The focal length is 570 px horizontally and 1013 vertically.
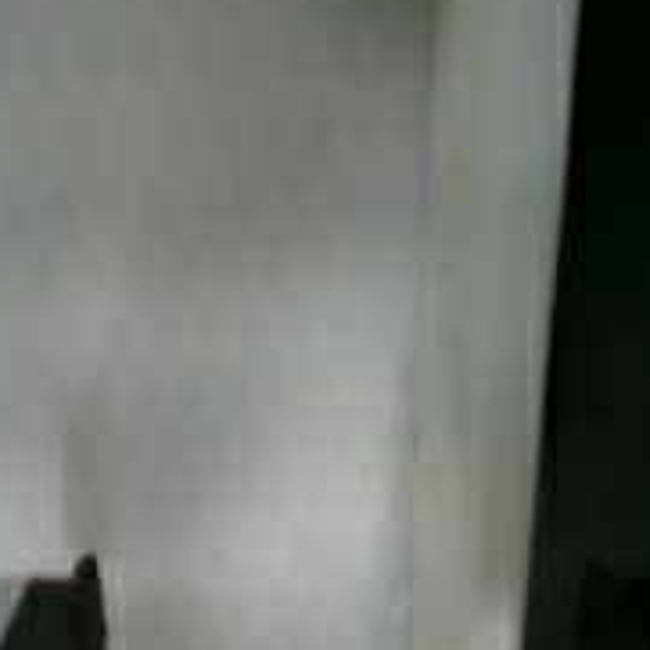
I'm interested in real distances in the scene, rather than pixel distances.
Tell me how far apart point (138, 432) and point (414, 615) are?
53 millimetres

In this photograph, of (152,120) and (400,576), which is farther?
(400,576)

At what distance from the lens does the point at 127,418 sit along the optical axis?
0.093 m

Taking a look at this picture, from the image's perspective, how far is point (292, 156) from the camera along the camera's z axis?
0.087 meters

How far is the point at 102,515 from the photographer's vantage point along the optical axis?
9.6 cm

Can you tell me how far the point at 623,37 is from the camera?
8.9 cm

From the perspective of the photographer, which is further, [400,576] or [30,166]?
[400,576]

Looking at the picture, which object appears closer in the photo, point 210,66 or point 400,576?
point 210,66

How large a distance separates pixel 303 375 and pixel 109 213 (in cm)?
3.4

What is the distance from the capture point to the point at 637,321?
10.0 centimetres

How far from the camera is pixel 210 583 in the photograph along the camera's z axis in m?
0.101

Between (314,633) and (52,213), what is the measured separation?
0.061 meters

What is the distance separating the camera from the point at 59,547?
96 millimetres

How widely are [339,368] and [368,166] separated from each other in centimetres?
2.0

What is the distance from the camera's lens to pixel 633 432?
0.104m

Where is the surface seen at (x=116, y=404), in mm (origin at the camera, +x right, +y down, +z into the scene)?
(-34, 7, 92)

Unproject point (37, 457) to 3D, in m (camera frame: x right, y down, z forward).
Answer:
(-0.047, 0.012, 0.093)

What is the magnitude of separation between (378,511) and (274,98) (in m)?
0.045

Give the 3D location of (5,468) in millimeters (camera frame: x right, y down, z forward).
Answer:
(-53, 13, 92)

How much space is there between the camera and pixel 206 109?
0.084 meters
